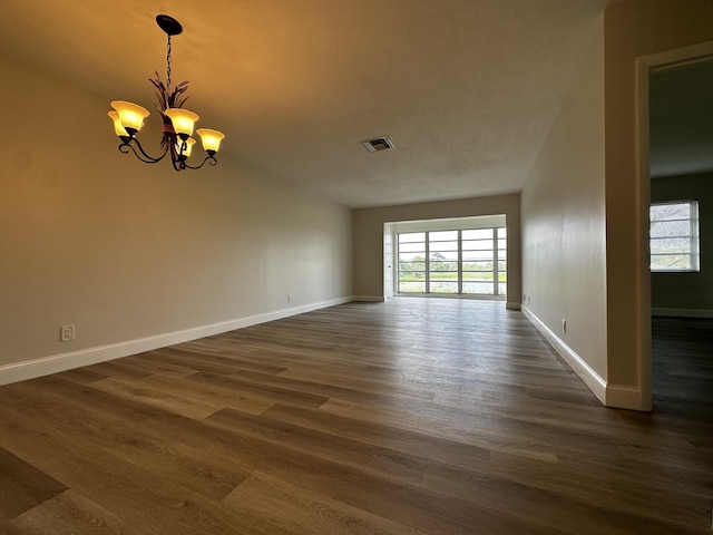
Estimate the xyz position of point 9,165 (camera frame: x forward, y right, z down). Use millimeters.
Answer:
(2223, -2768, -813)

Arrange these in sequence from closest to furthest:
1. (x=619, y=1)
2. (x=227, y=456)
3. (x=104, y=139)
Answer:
(x=227, y=456) → (x=619, y=1) → (x=104, y=139)

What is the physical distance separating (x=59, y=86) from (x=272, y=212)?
280 cm

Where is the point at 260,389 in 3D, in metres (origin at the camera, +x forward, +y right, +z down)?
(2.08, -0.72, 0.91)

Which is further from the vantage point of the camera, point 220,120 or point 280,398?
point 220,120

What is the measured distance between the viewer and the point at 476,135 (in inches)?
136

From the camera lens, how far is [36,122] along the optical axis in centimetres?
236

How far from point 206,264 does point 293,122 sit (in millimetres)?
2186

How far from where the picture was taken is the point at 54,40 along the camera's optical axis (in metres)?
2.05

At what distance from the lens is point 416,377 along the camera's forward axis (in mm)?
2277

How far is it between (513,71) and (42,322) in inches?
178

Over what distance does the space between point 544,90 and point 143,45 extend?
336 centimetres

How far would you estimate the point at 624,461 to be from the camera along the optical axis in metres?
1.27

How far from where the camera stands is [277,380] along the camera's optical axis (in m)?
2.25

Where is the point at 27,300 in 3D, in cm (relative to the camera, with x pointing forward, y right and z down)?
(231, -273, 27)

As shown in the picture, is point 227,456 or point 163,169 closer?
point 227,456

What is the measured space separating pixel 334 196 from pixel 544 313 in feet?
15.2

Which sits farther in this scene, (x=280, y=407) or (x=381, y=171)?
(x=381, y=171)

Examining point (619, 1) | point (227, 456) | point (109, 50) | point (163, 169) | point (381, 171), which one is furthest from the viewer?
point (381, 171)

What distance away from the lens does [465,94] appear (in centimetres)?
264

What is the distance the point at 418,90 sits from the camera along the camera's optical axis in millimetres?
2592

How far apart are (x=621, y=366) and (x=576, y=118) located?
6.50 ft

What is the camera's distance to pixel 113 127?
284 cm
